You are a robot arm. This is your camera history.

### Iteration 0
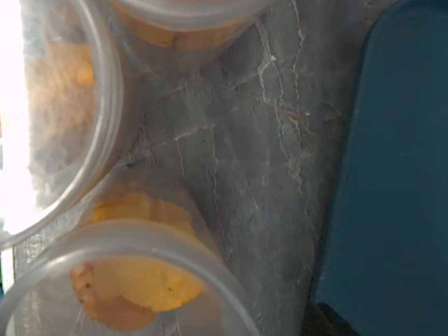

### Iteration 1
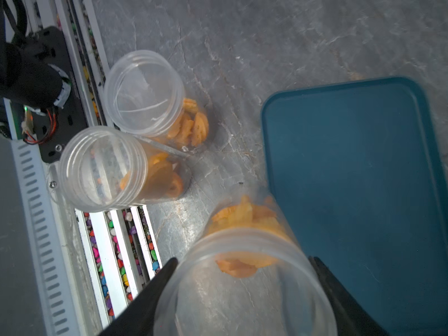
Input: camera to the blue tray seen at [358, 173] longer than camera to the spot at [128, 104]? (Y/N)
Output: Y.
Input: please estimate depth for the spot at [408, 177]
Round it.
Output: Close to 22 centimetres.

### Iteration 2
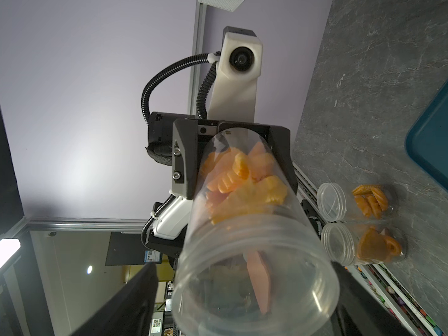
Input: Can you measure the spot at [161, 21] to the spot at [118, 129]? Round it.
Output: I'd say 34 centimetres.
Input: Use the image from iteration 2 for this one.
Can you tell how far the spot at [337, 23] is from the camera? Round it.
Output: 54 centimetres or so.
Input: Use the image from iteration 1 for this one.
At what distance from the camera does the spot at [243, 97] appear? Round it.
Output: I'd say 27 centimetres.

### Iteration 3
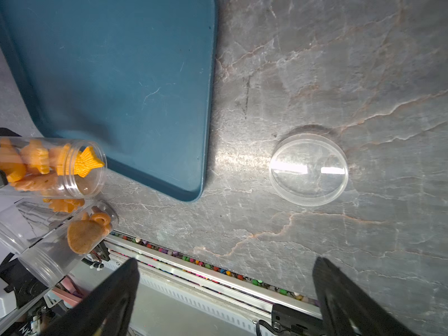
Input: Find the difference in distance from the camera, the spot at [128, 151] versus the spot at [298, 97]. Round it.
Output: Around 11 centimetres, I think.
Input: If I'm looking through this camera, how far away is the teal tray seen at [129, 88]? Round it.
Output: 21 centimetres.
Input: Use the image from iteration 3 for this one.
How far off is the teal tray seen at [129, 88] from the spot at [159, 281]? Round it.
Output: That's roughly 39 centimetres.
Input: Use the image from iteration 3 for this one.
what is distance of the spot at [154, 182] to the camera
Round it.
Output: 26 centimetres, roughly.

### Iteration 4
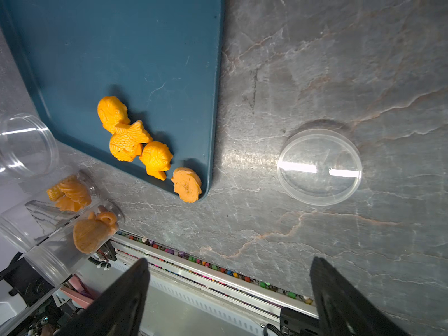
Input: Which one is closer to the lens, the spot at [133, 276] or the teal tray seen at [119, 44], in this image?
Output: Should be the spot at [133, 276].
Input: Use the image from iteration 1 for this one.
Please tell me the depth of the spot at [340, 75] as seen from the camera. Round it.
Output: About 25 centimetres from the camera.

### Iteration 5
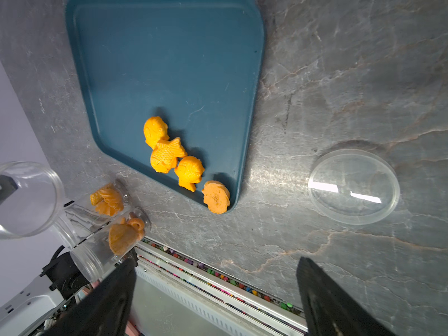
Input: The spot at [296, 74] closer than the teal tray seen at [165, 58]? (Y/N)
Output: Y.
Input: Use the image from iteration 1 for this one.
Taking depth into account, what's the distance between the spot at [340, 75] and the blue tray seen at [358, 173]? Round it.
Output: Around 13 centimetres, point to point.
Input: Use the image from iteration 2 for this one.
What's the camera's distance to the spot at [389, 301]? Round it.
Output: Maybe 37 centimetres.
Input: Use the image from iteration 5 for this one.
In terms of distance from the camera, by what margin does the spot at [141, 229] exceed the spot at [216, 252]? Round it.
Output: That's about 6 centimetres.
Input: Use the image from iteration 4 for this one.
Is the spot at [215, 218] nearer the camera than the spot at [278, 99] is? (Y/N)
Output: N.
